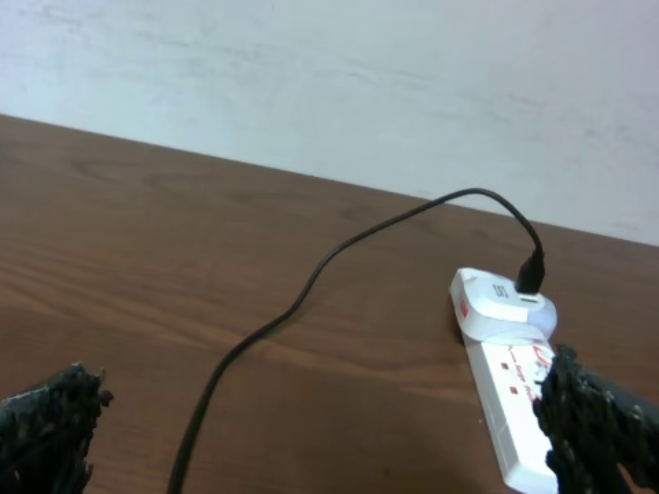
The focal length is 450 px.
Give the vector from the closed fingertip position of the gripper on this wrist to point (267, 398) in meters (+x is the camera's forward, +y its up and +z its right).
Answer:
(0.193, -0.064, -0.036)

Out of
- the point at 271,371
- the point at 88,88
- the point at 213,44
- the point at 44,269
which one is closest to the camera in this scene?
the point at 271,371

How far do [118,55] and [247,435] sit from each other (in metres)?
0.513

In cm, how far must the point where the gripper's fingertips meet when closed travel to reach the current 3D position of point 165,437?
19.7

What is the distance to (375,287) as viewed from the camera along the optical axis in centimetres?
41.0

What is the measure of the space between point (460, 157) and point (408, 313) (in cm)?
29.2

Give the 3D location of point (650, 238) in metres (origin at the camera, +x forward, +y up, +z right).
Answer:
(0.631, 0.012, 0.443)

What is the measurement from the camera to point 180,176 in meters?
0.539

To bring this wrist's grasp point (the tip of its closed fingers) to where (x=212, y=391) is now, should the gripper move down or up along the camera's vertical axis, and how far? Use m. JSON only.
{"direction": "down", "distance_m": 0.059}

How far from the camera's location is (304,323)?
0.353m

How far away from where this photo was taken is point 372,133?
586 mm

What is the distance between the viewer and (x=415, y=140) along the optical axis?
587 millimetres

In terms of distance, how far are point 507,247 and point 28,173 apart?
551 millimetres

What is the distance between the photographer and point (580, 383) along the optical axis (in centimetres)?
8.5

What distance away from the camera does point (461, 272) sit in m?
0.379

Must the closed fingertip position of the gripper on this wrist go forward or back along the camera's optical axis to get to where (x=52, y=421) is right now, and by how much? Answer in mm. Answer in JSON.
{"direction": "back", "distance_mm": 21}

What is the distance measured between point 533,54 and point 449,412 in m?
0.434

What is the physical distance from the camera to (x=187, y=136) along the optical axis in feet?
1.981

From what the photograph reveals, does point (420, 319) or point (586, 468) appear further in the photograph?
point (420, 319)

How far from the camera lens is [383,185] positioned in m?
0.621

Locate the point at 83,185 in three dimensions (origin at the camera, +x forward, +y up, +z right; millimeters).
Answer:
(485, 69, -276)

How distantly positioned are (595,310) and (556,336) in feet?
0.245

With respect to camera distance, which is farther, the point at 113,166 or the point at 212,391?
the point at 113,166

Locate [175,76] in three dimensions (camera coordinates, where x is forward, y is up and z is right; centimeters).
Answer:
(56.3, 22.1, -19.9)

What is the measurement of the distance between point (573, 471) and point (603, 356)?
347 millimetres

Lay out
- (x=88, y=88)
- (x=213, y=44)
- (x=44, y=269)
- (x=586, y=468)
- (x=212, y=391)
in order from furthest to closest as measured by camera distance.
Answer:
(x=88, y=88) > (x=213, y=44) > (x=44, y=269) > (x=212, y=391) > (x=586, y=468)

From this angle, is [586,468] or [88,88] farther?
[88,88]
